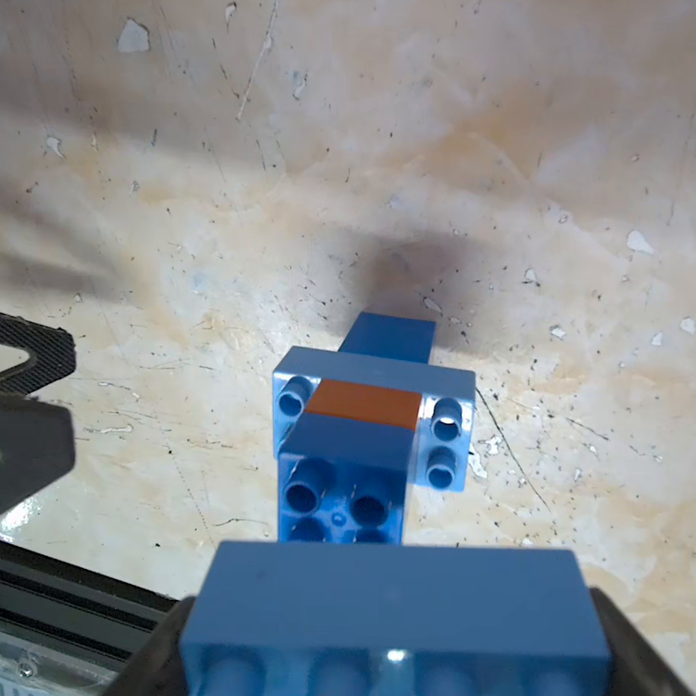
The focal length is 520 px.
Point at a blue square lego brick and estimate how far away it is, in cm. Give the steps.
Position in the image: (344, 457)
Opposite edges: (278, 476), (408, 482)
Size in pixels = sqrt((408 - 278)^2 + (482 - 476)^2) = 130 px
Real size: about 3.2 cm
Distance from the camera = focal length * real size / size in pixels = 520 * 3.2 / 130 = 12.8 cm
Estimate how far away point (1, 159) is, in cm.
22.0
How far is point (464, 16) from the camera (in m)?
0.174
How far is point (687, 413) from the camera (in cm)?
20.5
